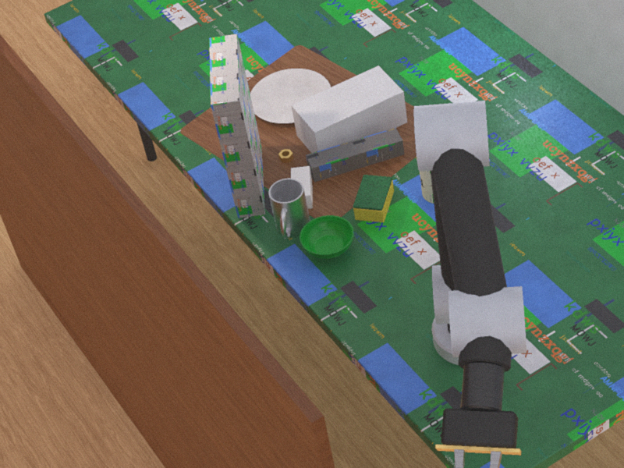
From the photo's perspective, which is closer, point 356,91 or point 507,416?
point 507,416

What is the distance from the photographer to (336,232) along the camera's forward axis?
2.937 m

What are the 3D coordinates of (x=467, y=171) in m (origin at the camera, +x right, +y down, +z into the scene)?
(0.239, -0.095, 2.336)

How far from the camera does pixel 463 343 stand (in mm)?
2277

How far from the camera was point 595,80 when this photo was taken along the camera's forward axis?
3.099 m

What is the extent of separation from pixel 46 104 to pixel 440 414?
34.18 inches

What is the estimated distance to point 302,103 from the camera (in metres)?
3.098

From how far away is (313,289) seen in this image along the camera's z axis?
285.2 centimetres

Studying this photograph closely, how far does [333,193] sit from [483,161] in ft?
2.302

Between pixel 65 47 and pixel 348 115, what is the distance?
6.012ft

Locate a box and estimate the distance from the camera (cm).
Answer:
[350,111], 306.0 cm

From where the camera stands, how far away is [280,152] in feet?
10.202

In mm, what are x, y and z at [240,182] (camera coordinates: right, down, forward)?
(-138, -99, 2944)

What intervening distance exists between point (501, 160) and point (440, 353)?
20.21 inches

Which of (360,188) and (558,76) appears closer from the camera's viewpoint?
(360,188)

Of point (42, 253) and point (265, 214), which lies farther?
point (42, 253)

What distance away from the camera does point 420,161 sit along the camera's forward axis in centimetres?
236.4

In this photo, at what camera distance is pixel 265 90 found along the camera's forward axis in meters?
3.261
